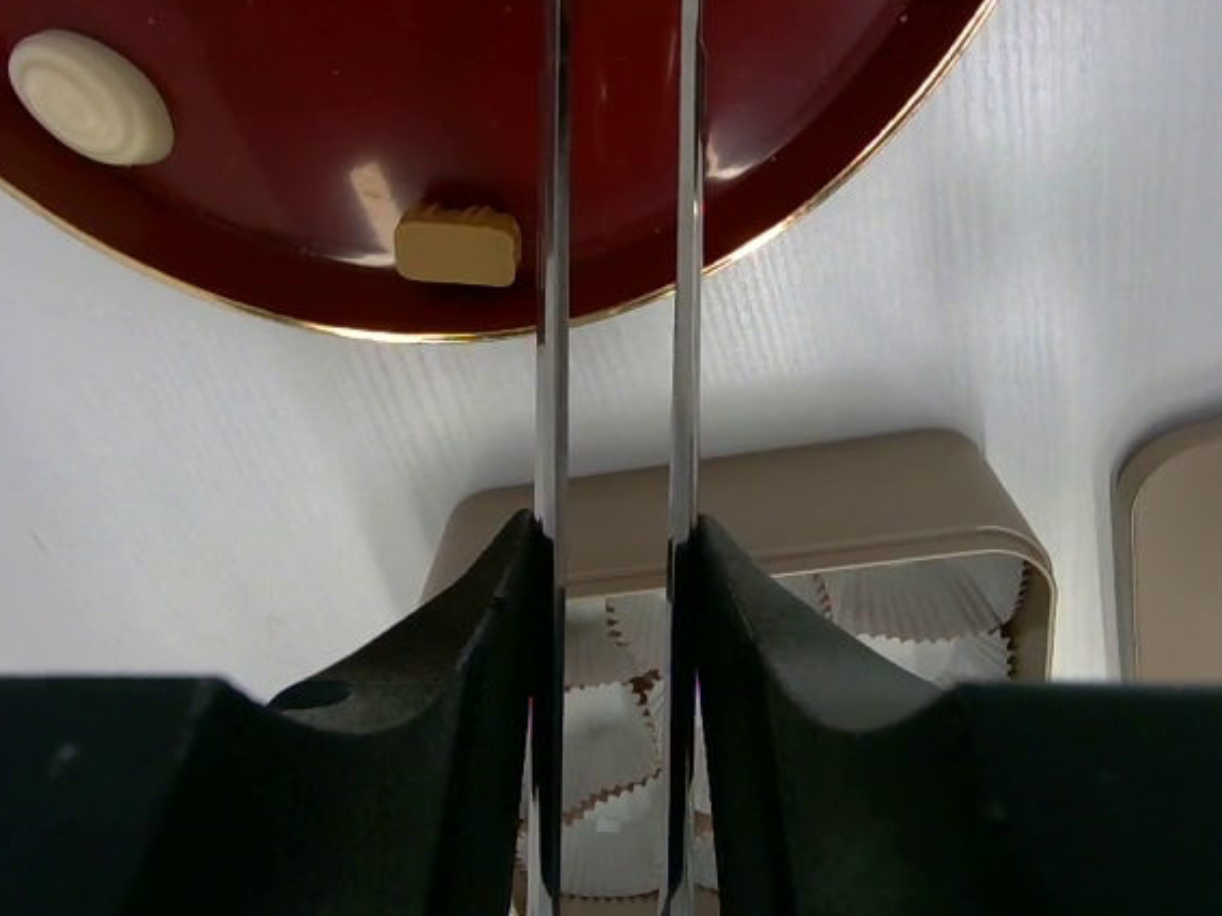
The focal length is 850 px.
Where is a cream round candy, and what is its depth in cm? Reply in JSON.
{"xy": [74, 82], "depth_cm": 20.7}
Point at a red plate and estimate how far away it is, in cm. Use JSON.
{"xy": [341, 54], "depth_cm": 21.5}
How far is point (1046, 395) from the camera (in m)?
0.263
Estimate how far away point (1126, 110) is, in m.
0.222
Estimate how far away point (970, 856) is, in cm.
3.6
